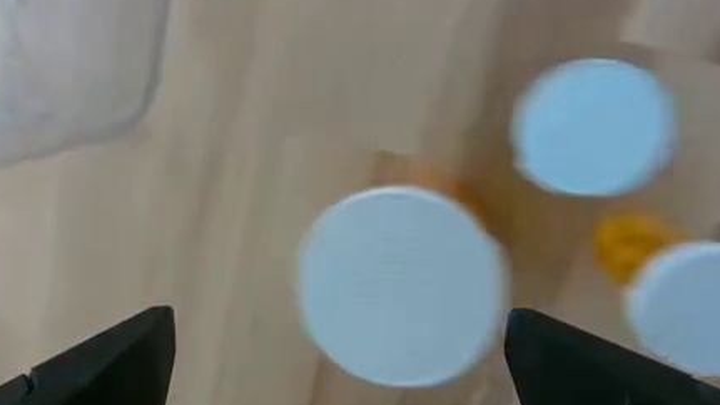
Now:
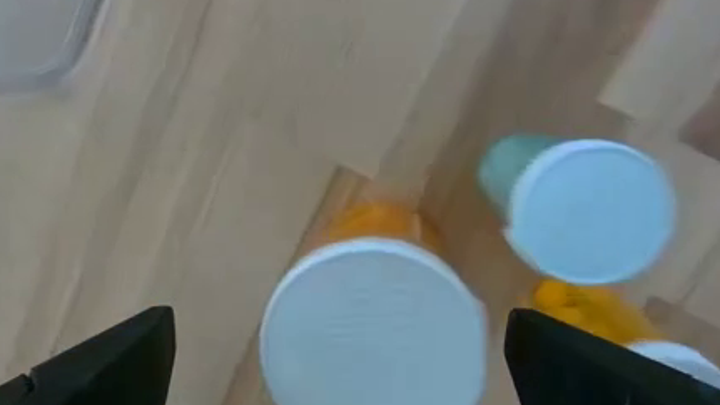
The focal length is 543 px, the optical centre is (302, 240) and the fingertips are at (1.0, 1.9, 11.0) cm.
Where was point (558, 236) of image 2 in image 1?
[565, 153]
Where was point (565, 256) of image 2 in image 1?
[579, 172]
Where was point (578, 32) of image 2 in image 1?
out of view
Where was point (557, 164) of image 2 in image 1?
[556, 88]
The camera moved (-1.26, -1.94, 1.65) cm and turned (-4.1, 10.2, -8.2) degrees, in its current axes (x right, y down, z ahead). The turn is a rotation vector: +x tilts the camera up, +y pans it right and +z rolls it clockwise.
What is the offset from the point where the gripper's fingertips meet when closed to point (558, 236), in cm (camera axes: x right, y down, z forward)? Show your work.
Match in image 1: (565, 153)
Lens distortion: small
With the camera's turn undone = (565, 153) rotated by (4.1, -10.2, 8.2) degrees = (468, 150)
Parallax in x = 468 − 558 = -90 px
Pixels from centre = 468 − 302 = 166 px
Depth = (focal length × move right − pixels from centre × move ahead) / parallax = (543 × (-1.26) − 166 × 1.65) / (-90) = (-684.18 − 273.9) / (-90) = -958.08 / (-90) = 10.6 cm
Right of the camera = (x − centre x) × depth / focal length = (558 − 302) × 10.6 / 543 = 5.0 cm
Down from the camera = (y − centre y) × depth / focal length = (236 − 240) × 10.6 / 543 = -0.1 cm
Offset = (right, down, depth) − fingertips = (5.0, -0.1, 10.6) − (1.0, 1.9, 11.0) = (4.0, -2.0, -0.4) cm
Between the fingers? no
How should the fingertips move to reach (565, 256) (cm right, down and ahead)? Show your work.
Match in image 1: (579, 172)
Lens distortion: small
With the camera's turn undone = (579, 172) rotated by (4.1, -10.2, 8.2) degrees = (477, 170)
Parallax in x = 477 − 565 = -88 px
Pixels from centre = 477 − 302 = 175 px
Depth = (focal length × move right − pixels from centre × move ahead) / parallax = (543 × (-1.26) − 175 × 1.65) / (-88) = (-684.18 − 288.75) / (-88) = -972.93 / (-88) = 11.1 cm
Right of the camera = (x − centre x) × depth / focal length = (565 − 302) × 11.1 / 543 = 5.4 cm
Down from the camera = (y − centre y) × depth / focal length = (256 − 240) × 11.1 / 543 = 0.3 cm
Offset = (right, down, depth) − fingertips = (5.4, 0.3, 11.1) − (1.0, 1.9, 11.0) = (4.4, -1.6, 0.1) cm
Between the fingers? maybe
